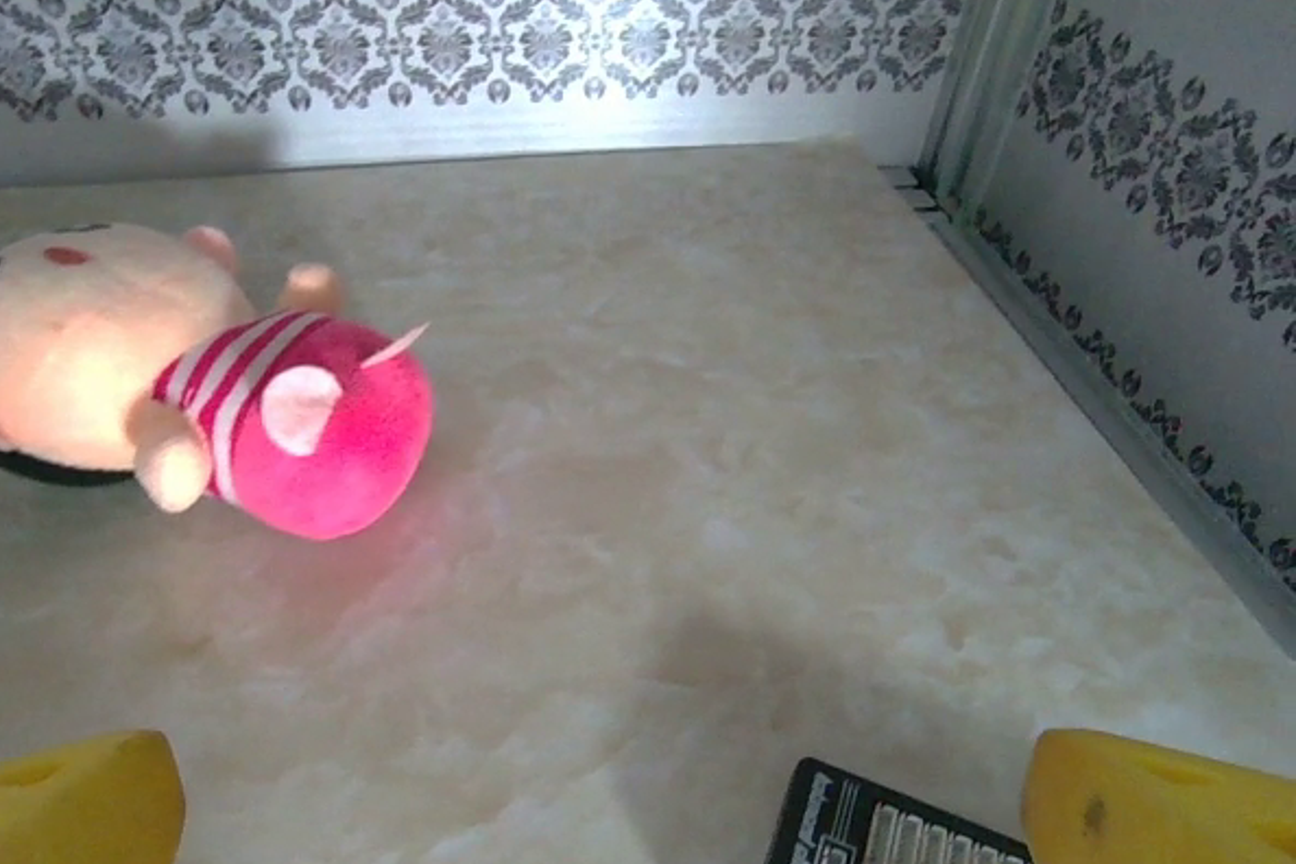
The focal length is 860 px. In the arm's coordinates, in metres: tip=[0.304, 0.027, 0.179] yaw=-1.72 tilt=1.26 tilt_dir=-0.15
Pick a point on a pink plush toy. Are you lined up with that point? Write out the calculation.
Pink plush toy: at (162, 378)
Where the gripper would land if it went straight down: below the picture
Offset right in the picture: about -0.148 m
Offset up in the picture: about 0.187 m
Picture right, in the arm's axes = (cos(yaw), sin(yaw)) = (cos(-1.72), sin(-1.72)) = (-0.149, -0.989)
Picture up, in the arm's axes = (-sin(yaw), cos(yaw)) = (0.989, -0.149)
Move = offset right * picture right + offset up * picture up = -0.148 * (-0.149, -0.989) + 0.187 * (0.989, -0.149) = (0.207, 0.119) m
Goal = tip + move = (0.304, 0.027) + (0.207, 0.119) = (0.511, 0.146) m
Distance to move = sqrt(0.207^2 + 0.119^2) = 0.239 m
Lined up (within 0.02 m)? 0.239 >= 0.02, so no
